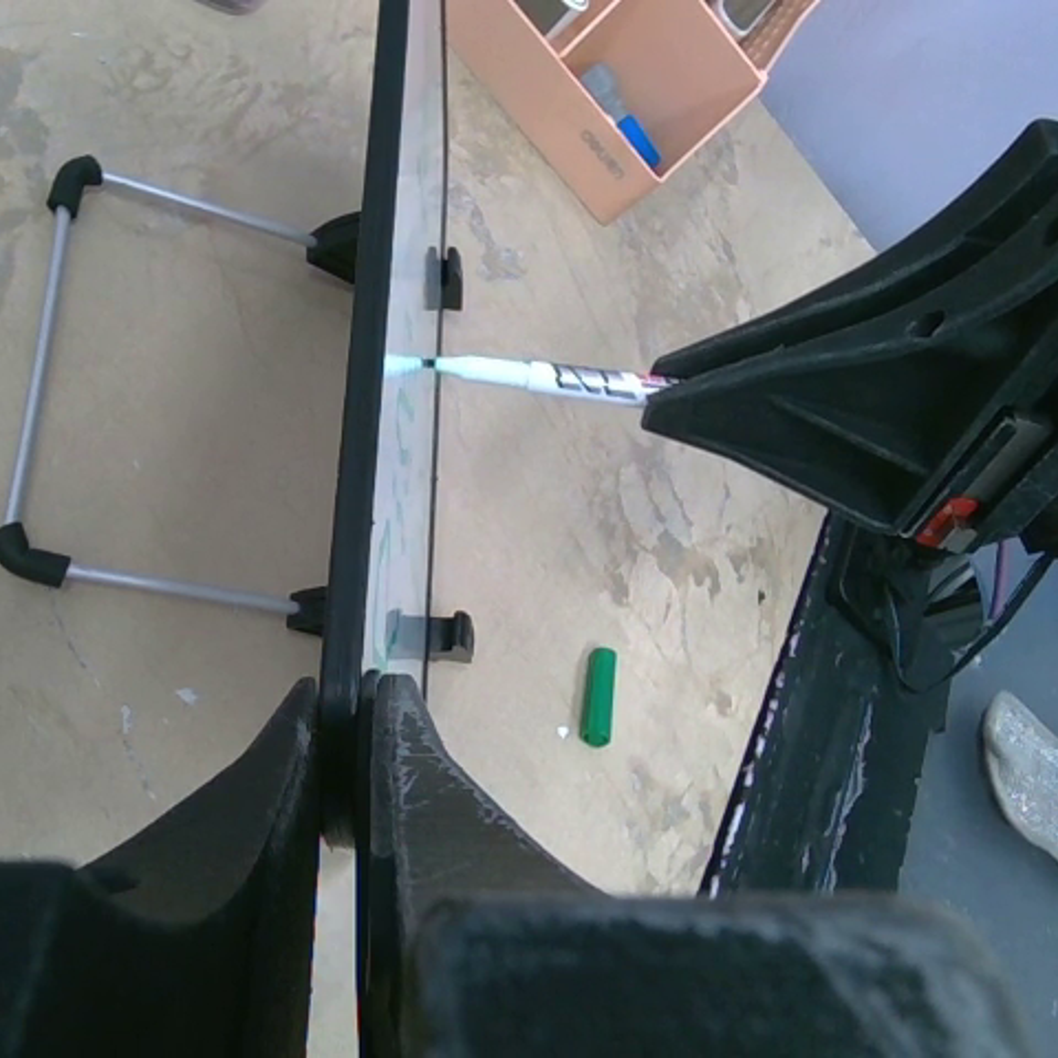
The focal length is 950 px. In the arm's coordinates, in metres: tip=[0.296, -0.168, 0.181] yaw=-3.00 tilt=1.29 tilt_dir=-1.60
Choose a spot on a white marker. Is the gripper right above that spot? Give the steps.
White marker: at (587, 384)
Going straight down, the gripper lands at: (86, 815)
Error right in the picture ≈ 0.105 m
Error up in the picture ≈ 0.122 m
Picture right, in the arm's axes = (cos(yaw), sin(yaw)) = (cos(-3.00), sin(-3.00)) = (-0.990, -0.141)
Picture up, in the arm's axes = (-sin(yaw), cos(yaw)) = (0.141, -0.990)
Move = error right * picture right + error up * picture up = 0.105 * (-0.990, -0.141) + 0.122 * (0.141, -0.990) = (-0.087, -0.136) m
Goal = tip + move = (0.296, -0.168) + (-0.087, -0.136) = (0.209, -0.304) m
Length of the move = sqrt((-0.087)^2 + (-0.136)^2) = 0.161 m
Lined up (within 0.02 m)? 0.161 >= 0.02, so no
